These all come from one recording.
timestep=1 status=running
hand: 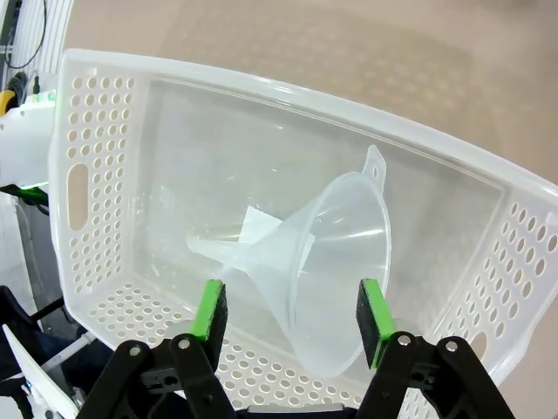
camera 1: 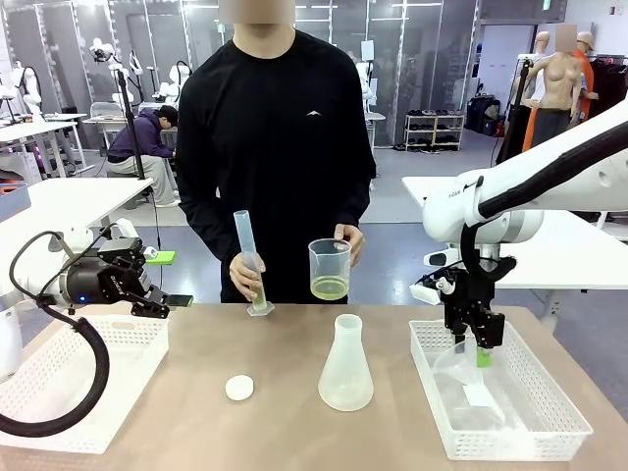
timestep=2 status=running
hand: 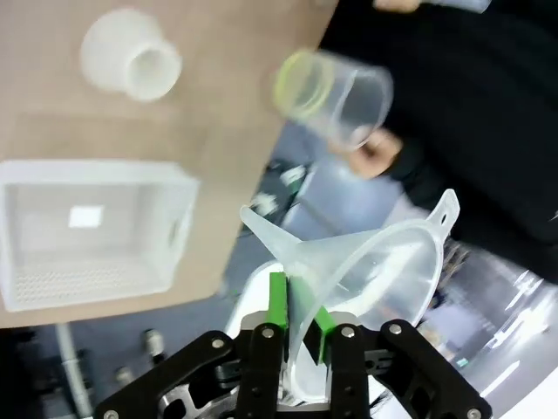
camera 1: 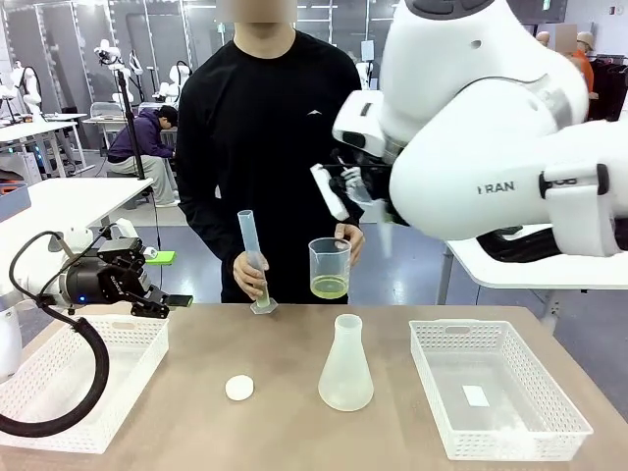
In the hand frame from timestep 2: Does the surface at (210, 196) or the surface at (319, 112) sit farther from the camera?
surface at (210, 196)
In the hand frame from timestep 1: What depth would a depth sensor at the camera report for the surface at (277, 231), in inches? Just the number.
8.2
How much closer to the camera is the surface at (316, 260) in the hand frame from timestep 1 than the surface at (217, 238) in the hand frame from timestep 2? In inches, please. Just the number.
16.3
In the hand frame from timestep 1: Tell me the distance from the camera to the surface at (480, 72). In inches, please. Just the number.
5.5
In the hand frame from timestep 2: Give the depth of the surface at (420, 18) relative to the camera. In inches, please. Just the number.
16.0
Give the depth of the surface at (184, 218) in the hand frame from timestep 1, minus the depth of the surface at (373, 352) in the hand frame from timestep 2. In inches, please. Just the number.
5.5
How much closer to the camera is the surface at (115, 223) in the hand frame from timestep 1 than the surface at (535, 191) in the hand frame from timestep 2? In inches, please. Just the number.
4.5
